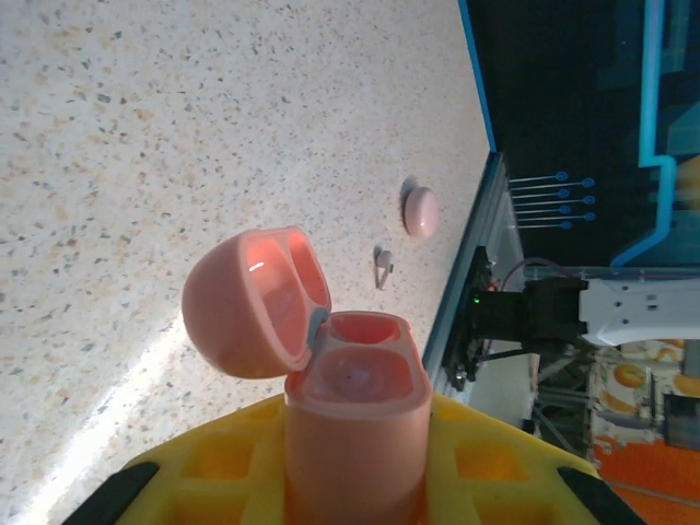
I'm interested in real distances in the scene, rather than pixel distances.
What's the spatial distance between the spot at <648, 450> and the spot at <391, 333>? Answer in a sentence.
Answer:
The spot at <648, 450> and the spot at <391, 333> sit about 3486 millimeters from each other.
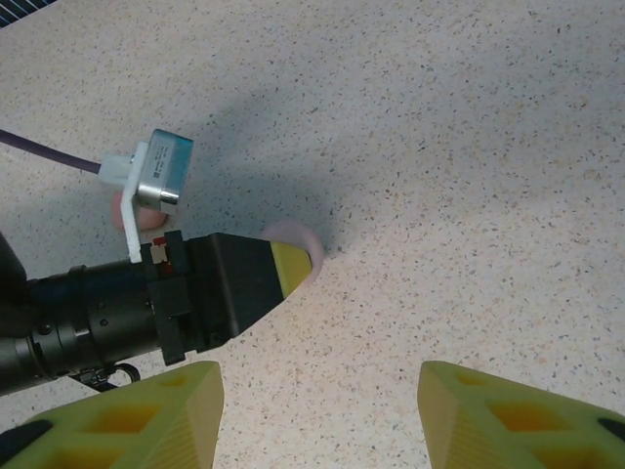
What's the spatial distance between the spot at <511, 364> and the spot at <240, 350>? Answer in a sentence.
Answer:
The spot at <511, 364> and the spot at <240, 350> sit about 200 millimeters from each other.
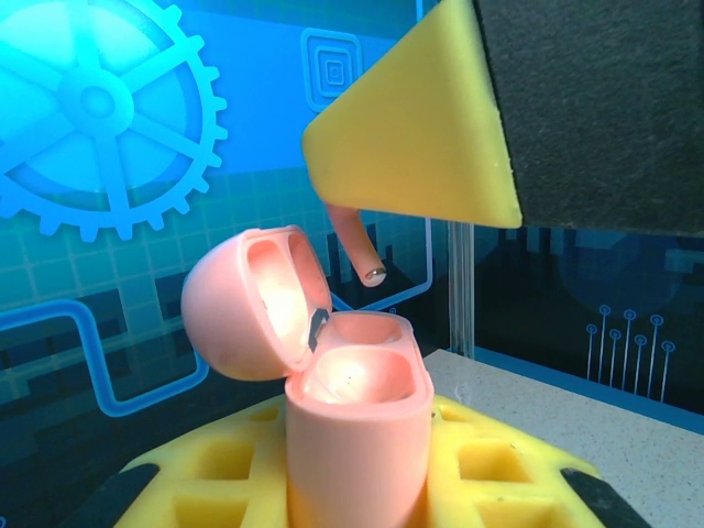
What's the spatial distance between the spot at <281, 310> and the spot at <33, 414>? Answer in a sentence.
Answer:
The spot at <281, 310> and the spot at <33, 414> sit about 504 millimeters from each other.
